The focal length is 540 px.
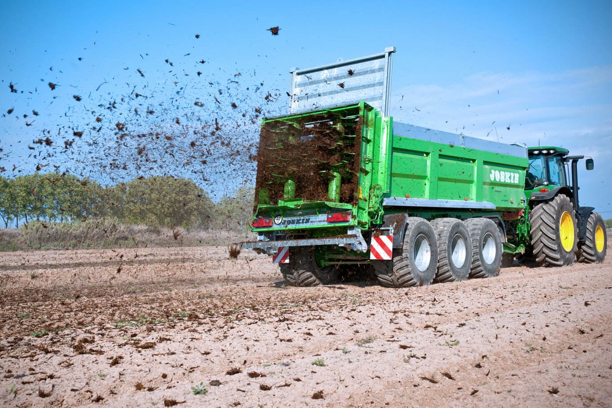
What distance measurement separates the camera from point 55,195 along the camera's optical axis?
111ft

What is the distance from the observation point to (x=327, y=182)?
9156 millimetres

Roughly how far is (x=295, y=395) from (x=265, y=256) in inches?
591

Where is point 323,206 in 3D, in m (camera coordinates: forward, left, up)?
(9.10, -0.29, -0.03)

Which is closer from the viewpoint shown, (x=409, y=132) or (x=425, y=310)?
(x=425, y=310)

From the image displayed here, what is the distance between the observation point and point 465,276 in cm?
1080

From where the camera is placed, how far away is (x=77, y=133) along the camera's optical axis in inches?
401

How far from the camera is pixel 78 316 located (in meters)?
6.66

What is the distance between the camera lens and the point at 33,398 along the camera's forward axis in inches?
144

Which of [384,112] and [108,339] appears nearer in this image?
[108,339]

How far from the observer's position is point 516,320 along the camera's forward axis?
6.02 meters

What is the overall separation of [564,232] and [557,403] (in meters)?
11.1

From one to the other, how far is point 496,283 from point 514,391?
648cm

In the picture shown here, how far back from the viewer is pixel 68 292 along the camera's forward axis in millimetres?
9448

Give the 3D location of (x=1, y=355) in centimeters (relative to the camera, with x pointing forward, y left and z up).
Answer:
(472, 269, -134)

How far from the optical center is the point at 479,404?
11.7ft

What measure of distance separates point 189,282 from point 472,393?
804 cm

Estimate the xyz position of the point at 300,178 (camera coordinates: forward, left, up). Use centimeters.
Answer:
(931, 9, 44)

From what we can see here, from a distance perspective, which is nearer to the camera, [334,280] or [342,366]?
[342,366]

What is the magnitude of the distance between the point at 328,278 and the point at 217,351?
6.04 metres

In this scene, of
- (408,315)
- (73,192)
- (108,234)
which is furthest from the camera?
(73,192)

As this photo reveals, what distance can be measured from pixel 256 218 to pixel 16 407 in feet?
21.6

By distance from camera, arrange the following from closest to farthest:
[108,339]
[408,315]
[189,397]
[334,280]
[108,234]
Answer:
[189,397] → [108,339] → [408,315] → [334,280] → [108,234]
